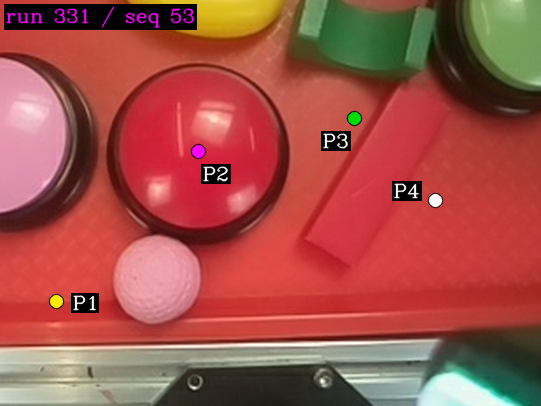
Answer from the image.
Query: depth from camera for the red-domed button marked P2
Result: 0.258 m from the camera.
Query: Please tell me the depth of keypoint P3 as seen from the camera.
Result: 0.297 m, roughly.
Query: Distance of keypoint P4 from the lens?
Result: The camera is 0.299 m from keypoint P4.
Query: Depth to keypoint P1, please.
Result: Roughly 0.271 m.
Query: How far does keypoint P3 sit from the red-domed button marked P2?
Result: The distance is about 0.086 m.
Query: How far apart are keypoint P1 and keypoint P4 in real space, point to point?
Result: Around 0.195 m.
